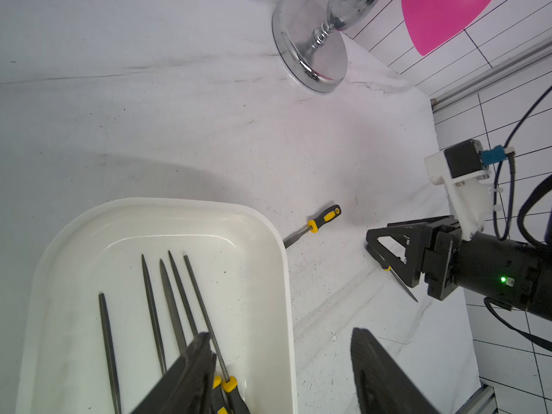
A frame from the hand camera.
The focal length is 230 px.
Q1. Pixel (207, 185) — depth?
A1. The camera is 25.6cm from pixel (207, 185).

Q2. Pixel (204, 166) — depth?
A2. The camera is 25.9cm from pixel (204, 166).

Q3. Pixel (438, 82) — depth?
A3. The camera is 65.6cm from pixel (438, 82).

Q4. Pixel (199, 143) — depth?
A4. The camera is 26.1cm from pixel (199, 143).

